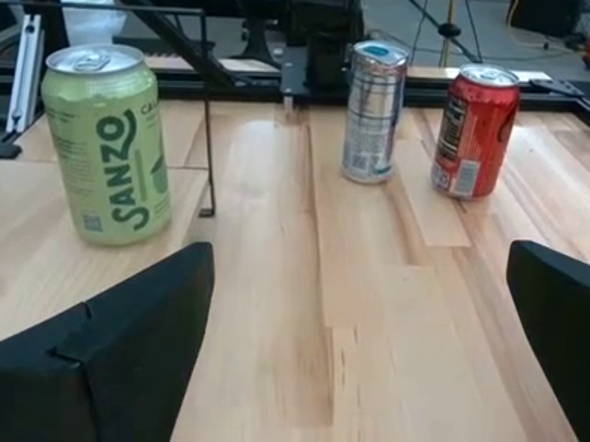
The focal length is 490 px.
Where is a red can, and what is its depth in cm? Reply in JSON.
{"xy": [482, 92], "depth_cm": 43.0}
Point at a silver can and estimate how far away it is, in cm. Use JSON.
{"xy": [379, 59], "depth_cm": 44.5}
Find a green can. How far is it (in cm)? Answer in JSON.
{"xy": [101, 89], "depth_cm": 27.4}
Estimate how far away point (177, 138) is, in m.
0.566
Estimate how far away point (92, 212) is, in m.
0.312
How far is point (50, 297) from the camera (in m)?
0.286
